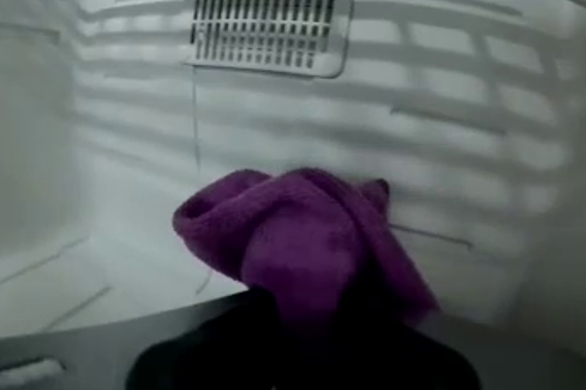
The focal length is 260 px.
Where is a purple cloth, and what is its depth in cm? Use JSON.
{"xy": [297, 235], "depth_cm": 8.7}
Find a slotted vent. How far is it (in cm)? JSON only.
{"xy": [249, 24], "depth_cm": 13.2}
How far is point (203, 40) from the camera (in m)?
0.141
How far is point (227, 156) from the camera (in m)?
0.151
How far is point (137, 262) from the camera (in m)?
0.186
